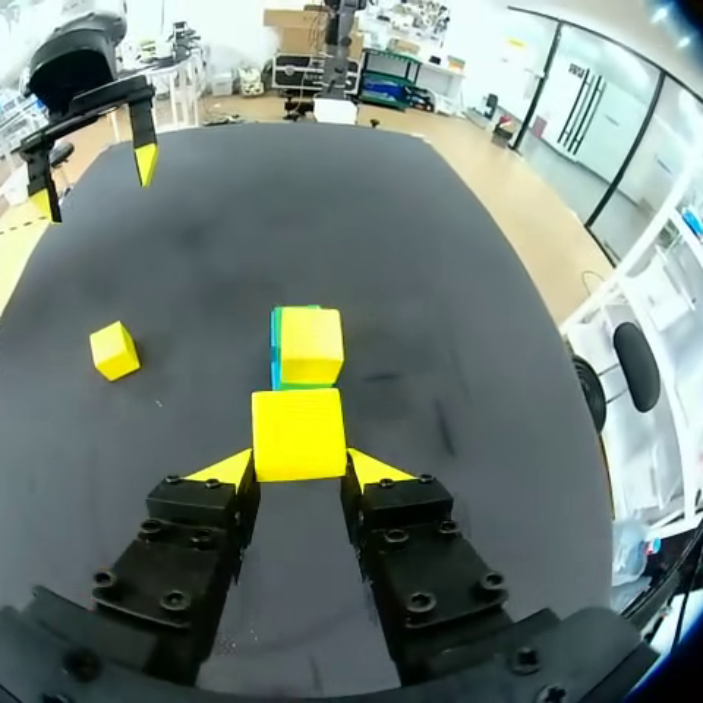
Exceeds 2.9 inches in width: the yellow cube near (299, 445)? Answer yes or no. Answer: no
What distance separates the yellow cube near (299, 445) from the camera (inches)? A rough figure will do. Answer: roughly 4 inches
